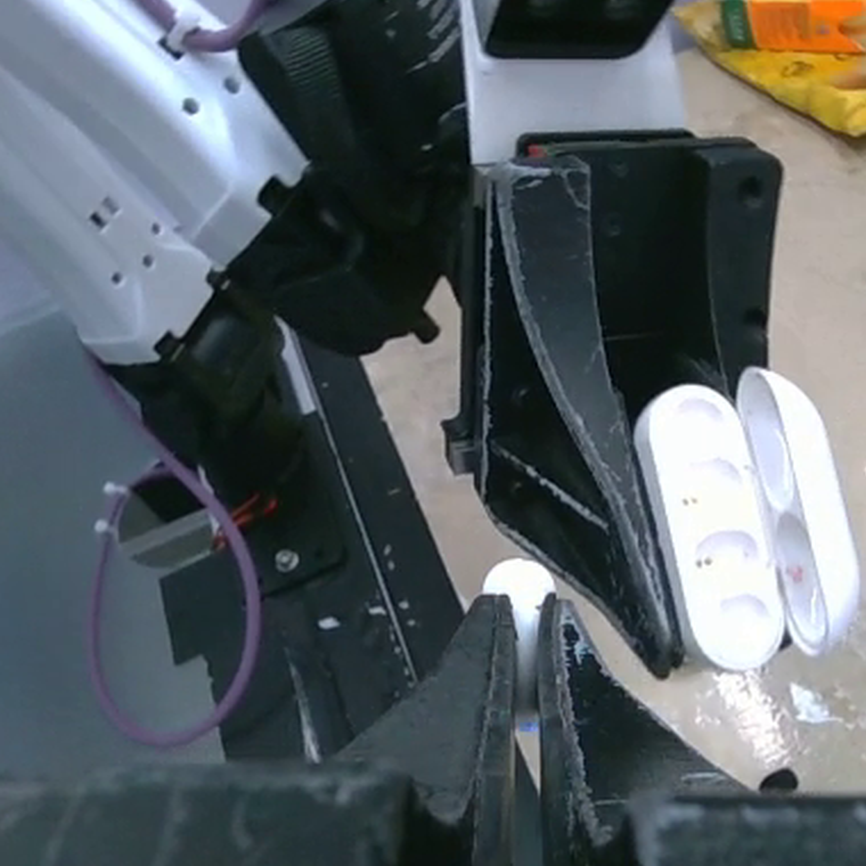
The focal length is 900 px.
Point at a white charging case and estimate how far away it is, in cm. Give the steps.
Pixel: (755, 534)
Endpoints: (719, 393), (781, 643)
Apparent span = sqrt((781 - 719)^2 + (643 - 393)^2) = 258 px
Physical span ≈ 6.0 cm
Distance from the camera = focal length * physical span / apparent span = 900 * 6.0 / 258 = 20.9 cm
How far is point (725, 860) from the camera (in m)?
0.032
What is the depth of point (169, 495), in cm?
58.6
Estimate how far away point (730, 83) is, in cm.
72.9
